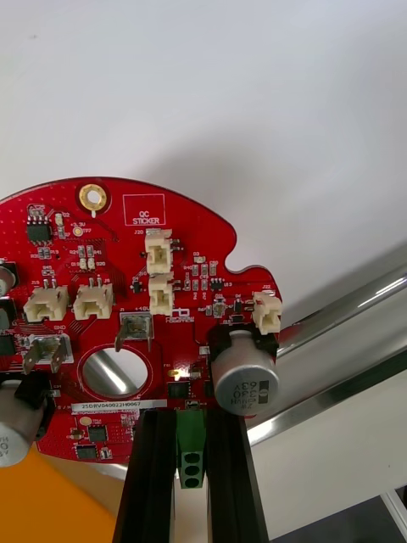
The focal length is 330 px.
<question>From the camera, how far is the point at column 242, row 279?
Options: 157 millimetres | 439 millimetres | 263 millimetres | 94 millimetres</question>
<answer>94 millimetres</answer>
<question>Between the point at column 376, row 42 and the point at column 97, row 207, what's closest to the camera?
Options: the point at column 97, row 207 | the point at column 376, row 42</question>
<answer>the point at column 97, row 207</answer>
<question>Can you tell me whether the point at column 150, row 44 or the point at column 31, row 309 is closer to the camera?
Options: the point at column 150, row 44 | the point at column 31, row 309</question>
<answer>the point at column 31, row 309</answer>
